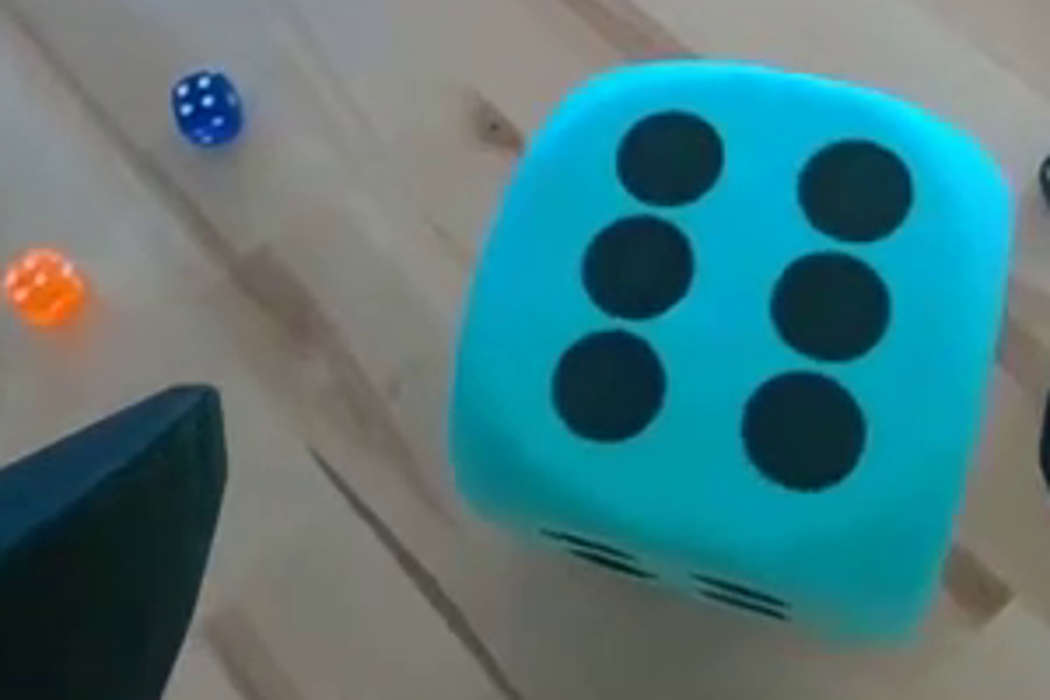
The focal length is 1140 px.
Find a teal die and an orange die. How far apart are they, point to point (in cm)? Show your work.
Teal die: pixel (736, 302), depth ≈ 16.9 cm
Orange die: pixel (43, 285), depth ≈ 27.8 cm
Offset across the image ≈ 15.2 cm
Depth offset = 27.8 − 16.9 = 10.9 cm
Straight-line distance = √(offset across the image² + depth offset²) = √(15.2² + 10.9²) = 18.7 cm
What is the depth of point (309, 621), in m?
0.25
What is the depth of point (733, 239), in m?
0.17
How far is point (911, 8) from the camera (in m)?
0.27
